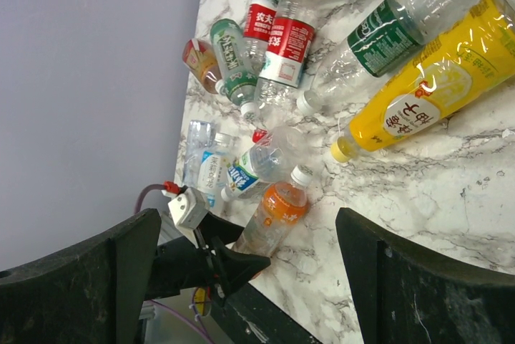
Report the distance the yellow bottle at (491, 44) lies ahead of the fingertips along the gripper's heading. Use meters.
0.147
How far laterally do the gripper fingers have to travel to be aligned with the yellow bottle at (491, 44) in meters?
right by 0.189
